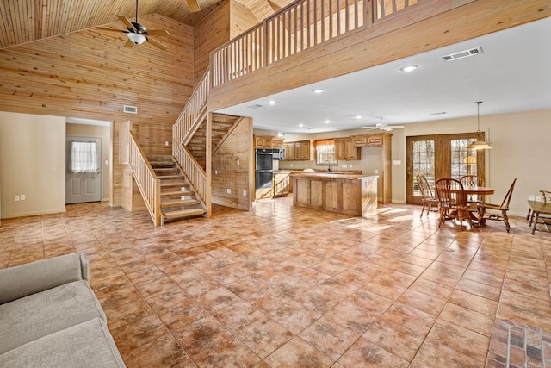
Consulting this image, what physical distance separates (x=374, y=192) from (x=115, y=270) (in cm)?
571

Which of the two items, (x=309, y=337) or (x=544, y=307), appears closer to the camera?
(x=309, y=337)

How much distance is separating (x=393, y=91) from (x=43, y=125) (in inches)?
306

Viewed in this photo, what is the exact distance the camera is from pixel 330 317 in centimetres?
215

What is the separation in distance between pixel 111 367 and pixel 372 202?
20.8 ft

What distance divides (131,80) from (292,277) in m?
6.78

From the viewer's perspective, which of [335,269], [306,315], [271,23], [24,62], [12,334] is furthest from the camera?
[24,62]

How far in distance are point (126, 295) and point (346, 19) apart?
156 inches

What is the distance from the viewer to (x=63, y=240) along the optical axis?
4348 millimetres

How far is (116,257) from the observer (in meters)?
3.53

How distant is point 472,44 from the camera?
8.71ft

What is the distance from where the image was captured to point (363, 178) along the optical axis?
242 inches

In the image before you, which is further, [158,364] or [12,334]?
[158,364]

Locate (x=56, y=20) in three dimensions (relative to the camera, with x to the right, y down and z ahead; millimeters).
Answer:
(-4341, -3241, 5160)

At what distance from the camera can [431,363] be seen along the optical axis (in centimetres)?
166

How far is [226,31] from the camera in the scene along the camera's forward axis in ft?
23.0

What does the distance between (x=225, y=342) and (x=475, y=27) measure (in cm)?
349

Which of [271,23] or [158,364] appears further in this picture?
[271,23]

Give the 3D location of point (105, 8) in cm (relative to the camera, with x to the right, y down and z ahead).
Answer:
(-366, -378, 561)

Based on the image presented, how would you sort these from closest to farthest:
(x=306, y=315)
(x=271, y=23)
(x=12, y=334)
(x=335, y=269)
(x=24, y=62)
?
(x=12, y=334), (x=306, y=315), (x=335, y=269), (x=271, y=23), (x=24, y=62)

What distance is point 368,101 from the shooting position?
4.98 m

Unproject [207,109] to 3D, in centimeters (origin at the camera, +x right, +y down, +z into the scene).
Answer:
(-156, -171, 602)

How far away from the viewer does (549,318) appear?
2158 millimetres
